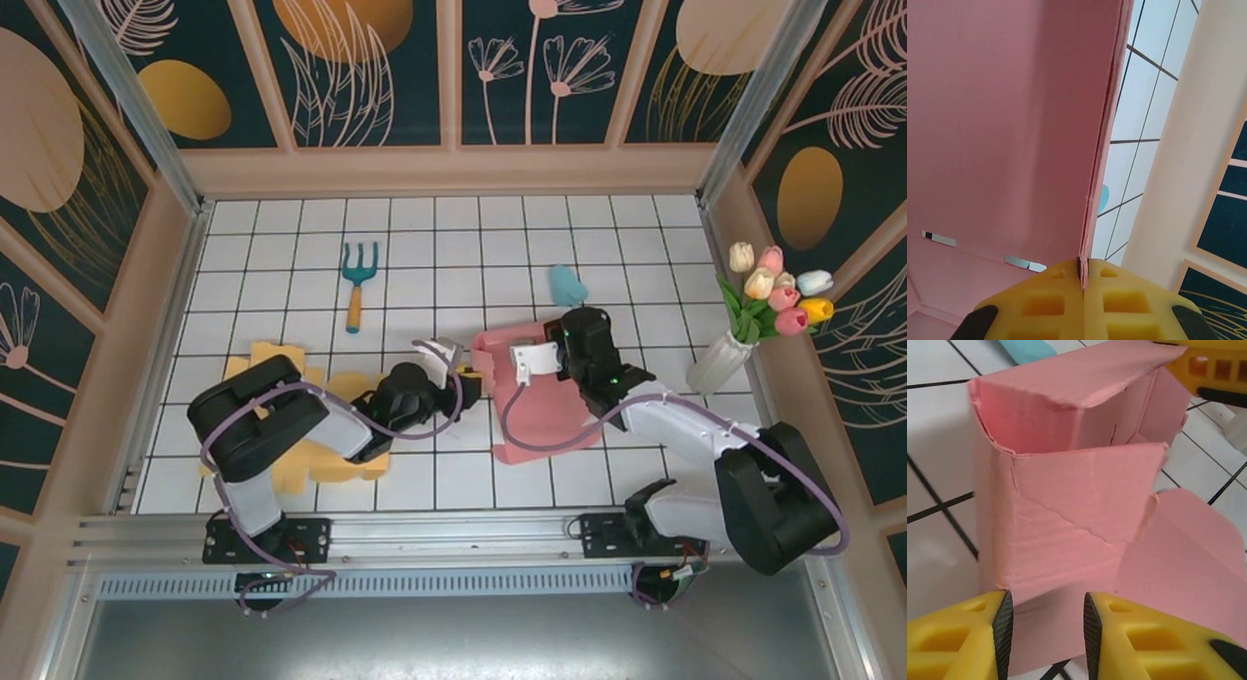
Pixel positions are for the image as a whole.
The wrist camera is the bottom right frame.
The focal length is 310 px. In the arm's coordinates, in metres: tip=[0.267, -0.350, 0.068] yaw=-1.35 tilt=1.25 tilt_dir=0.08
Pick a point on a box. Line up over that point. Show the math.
Box: at (1061, 514)
Where the gripper would land: (991, 660)
Gap right in the image: about -0.007 m, after correcting for the viewing angle (in raw pixels, the point is right of the landing spot)
Gap up in the image: about 0.013 m
Image right, in the arm's axes = (cos(yaw), sin(yaw)) = (cos(-1.35), sin(-1.35)) = (0.219, -0.976)
Image up, in the arm's axes = (-sin(yaw), cos(yaw)) = (0.976, 0.219)
Move = gap right * image right + gap up * image up = -0.007 * (0.219, -0.976) + 0.013 * (0.976, 0.219) = (0.011, 0.010) m
New position = tip + move = (0.267, -0.350) + (0.011, 0.010) = (0.278, -0.340) m
Length of the move = sqrt(0.011^2 + 0.010^2) = 0.015 m
Lined up to begin with (within 0.02 m)? 0.015 < 0.02, so yes
